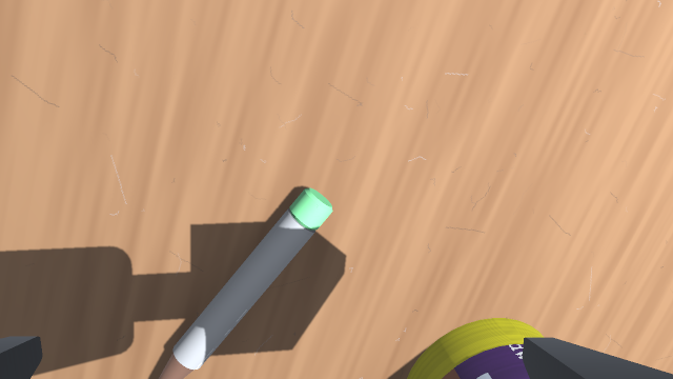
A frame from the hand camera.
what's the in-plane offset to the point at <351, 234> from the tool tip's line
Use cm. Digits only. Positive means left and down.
(-1.6, -0.4)
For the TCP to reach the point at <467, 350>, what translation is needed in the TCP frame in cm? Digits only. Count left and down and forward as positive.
(-5.5, 3.7, 6.2)
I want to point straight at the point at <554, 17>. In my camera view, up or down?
up
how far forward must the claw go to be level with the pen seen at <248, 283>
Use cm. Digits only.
4.6
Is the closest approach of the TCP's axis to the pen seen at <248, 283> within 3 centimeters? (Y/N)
Y.
